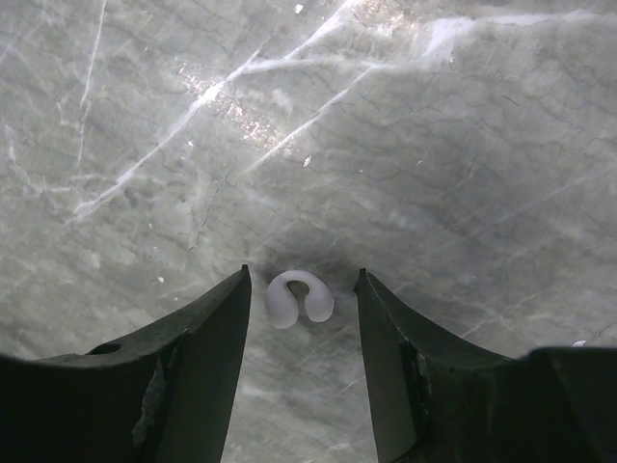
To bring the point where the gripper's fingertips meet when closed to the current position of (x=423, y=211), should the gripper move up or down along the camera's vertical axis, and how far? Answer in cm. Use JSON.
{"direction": "up", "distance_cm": 2.5}

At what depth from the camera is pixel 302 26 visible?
4.91 inches

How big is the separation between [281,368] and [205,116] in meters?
0.116

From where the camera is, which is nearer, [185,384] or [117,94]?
[185,384]

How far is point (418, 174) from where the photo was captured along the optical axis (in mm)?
134

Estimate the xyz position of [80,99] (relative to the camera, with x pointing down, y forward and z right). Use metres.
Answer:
(-0.052, 0.150, -0.094)

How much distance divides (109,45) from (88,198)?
65 mm

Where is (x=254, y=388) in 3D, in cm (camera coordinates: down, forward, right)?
(7.8, 18.5, -3.0)

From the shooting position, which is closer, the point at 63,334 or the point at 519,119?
the point at 519,119

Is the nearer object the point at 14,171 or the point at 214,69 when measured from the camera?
the point at 214,69

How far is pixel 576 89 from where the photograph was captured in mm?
115

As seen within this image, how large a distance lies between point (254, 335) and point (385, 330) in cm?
9.9

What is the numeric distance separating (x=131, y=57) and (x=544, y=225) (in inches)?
6.34

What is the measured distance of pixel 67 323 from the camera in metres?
0.197

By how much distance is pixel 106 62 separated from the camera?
0.469ft

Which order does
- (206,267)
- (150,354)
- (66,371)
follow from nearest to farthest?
(66,371), (150,354), (206,267)

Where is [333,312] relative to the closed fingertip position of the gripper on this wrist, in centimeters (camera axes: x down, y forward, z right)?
(1.7, 1.2, 1.3)

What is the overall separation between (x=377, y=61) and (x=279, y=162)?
4.9 centimetres

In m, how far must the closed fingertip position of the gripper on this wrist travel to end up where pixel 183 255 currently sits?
0.056

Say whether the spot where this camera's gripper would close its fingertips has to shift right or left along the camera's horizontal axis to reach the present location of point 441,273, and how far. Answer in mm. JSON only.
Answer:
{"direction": "right", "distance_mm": 53}

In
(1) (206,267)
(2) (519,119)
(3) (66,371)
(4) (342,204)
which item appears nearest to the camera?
(3) (66,371)

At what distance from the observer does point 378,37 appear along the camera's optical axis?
0.121m

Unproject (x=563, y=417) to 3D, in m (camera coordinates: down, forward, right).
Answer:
(0.015, 0.030, 0.020)

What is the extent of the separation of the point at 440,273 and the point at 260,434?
5.05 inches

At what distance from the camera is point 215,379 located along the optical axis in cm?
9.6

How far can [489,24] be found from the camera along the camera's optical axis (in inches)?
4.48

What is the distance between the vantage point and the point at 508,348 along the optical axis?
150 millimetres
